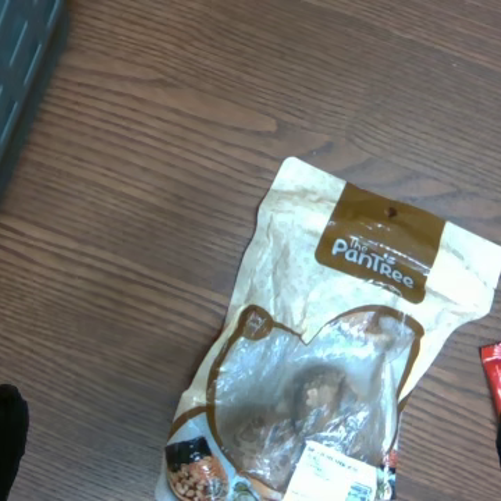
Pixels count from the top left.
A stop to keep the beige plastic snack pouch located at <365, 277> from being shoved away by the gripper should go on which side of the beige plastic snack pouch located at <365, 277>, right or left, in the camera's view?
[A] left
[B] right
[B]
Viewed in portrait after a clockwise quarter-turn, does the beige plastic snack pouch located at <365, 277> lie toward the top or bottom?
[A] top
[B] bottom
[B]
